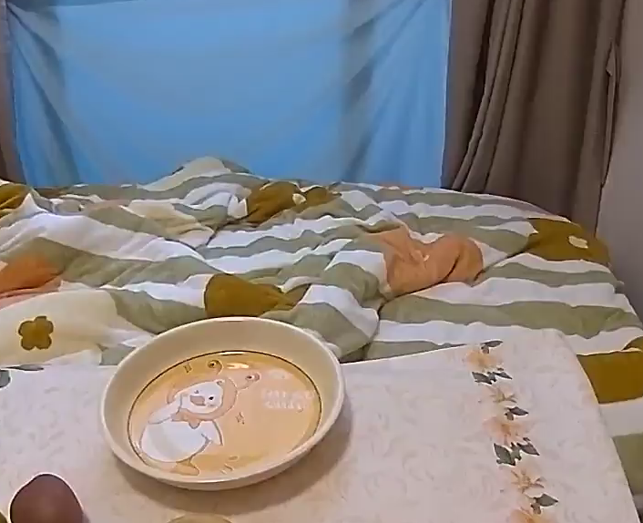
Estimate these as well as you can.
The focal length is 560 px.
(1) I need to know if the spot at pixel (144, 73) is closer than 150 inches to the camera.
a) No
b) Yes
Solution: b
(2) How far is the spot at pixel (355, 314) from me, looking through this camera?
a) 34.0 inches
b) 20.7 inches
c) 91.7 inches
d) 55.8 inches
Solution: a
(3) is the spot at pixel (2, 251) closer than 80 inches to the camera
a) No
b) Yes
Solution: b
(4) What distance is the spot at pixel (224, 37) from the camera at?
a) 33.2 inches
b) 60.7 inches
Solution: b
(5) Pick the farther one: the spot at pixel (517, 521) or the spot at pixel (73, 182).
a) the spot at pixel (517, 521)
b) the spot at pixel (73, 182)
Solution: b
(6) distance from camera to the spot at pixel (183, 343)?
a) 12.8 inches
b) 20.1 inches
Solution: b
